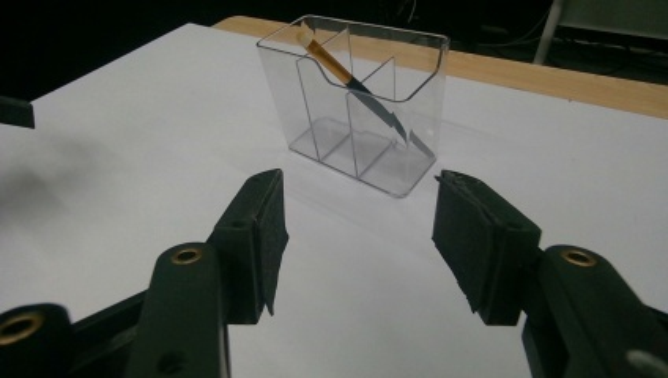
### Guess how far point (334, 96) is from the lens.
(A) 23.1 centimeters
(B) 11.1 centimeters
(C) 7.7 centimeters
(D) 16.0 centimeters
(A) 23.1 centimeters

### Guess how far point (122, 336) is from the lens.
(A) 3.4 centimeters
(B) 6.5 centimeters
(B) 6.5 centimeters

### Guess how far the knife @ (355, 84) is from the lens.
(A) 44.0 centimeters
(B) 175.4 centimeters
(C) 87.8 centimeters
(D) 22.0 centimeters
(D) 22.0 centimeters

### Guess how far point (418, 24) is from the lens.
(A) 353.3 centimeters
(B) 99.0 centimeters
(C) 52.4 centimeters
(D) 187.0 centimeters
(D) 187.0 centimeters

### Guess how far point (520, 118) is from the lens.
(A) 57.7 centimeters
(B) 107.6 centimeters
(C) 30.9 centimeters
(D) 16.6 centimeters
(C) 30.9 centimeters

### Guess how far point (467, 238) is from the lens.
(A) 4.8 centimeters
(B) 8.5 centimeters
(B) 8.5 centimeters

